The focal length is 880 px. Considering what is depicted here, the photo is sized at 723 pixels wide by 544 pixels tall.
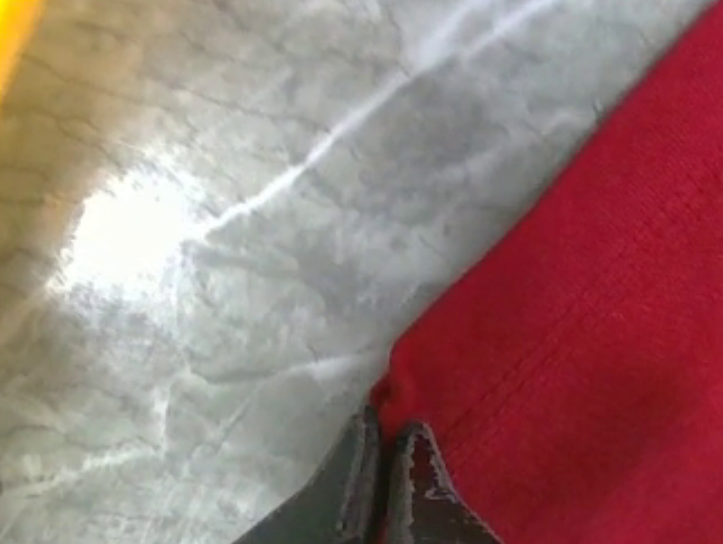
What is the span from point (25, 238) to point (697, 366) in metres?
0.113

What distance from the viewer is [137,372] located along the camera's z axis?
5.74 inches

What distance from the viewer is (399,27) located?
0.131 meters

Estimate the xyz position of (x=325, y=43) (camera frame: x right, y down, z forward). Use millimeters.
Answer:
(-5, -33, 131)

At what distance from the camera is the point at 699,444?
0.509 ft

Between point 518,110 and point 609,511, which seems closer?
point 518,110

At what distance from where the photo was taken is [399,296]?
0.144 meters

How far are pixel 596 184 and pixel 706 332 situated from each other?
0.034 m

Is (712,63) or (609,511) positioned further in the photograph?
(609,511)

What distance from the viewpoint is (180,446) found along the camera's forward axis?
15.1 centimetres

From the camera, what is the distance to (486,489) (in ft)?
0.511

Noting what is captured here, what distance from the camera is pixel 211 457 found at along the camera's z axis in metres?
0.152

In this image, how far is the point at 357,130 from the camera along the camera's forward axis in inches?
5.32

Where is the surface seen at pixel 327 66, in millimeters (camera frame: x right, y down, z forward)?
(-5, -30, 132)

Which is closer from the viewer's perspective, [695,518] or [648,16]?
[648,16]

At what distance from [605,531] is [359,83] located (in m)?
0.093

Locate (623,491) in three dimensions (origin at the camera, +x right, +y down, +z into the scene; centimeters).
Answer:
(4.9, 4.1, 15.7)

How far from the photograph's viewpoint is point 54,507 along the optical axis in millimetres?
153

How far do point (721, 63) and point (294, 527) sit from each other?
9.6 centimetres

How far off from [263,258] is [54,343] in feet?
0.119
